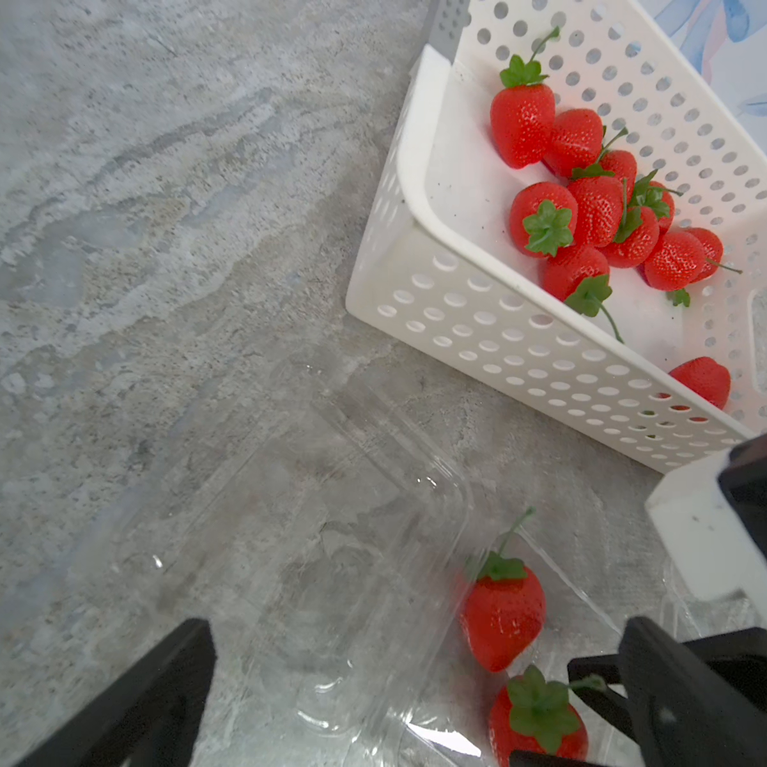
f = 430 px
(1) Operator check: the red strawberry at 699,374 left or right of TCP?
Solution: Easy: right.
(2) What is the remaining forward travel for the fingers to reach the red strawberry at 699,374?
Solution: Something like 20.7 centimetres.
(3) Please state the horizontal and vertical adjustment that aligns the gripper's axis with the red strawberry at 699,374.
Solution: To line the gripper up with the red strawberry at 699,374 in its own frame, it should move 19.5 centimetres to the right and 3.6 centimetres down.
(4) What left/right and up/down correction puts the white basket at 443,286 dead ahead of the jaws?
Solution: I'd say 0.9 centimetres to the right and 5.0 centimetres up.
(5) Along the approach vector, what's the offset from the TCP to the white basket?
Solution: 8.9 centimetres in the pointing direction.
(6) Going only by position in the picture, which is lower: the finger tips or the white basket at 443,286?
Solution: In the picture, the finger tips appear lower than the white basket at 443,286.
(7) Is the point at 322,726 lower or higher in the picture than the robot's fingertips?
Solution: In the picture, the point at 322,726 appears lower than the robot's fingertips.
